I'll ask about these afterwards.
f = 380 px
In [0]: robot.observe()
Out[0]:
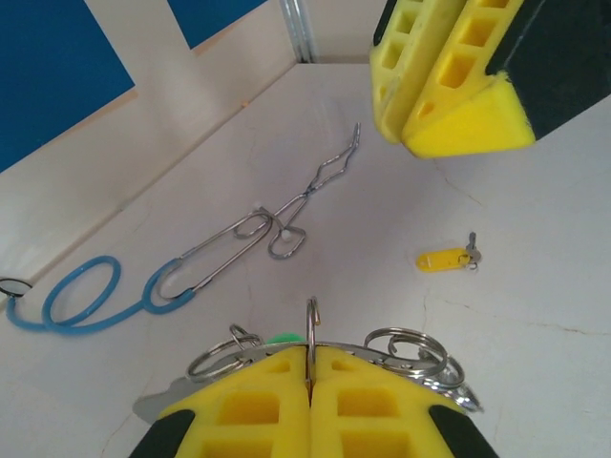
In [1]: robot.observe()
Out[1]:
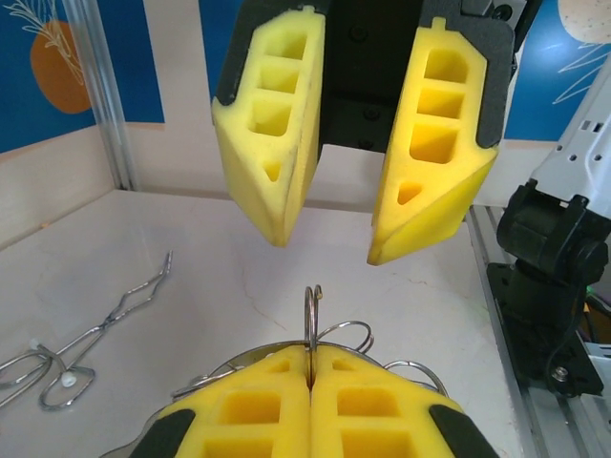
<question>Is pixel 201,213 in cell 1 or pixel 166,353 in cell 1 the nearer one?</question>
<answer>pixel 166,353 in cell 1</answer>
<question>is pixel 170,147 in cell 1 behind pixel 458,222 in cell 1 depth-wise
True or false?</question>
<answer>true</answer>
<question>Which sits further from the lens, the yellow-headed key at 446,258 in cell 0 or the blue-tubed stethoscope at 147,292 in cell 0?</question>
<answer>the blue-tubed stethoscope</answer>
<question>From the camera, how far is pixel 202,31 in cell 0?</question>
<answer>663mm</answer>
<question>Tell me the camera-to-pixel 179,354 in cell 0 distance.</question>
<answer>363mm</answer>
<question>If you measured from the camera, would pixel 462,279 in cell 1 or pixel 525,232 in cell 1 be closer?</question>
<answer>pixel 525,232 in cell 1</answer>
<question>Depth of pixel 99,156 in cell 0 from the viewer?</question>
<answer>575mm</answer>
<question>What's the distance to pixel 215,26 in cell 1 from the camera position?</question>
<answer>669mm</answer>
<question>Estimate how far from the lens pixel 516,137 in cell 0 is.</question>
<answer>118mm</answer>
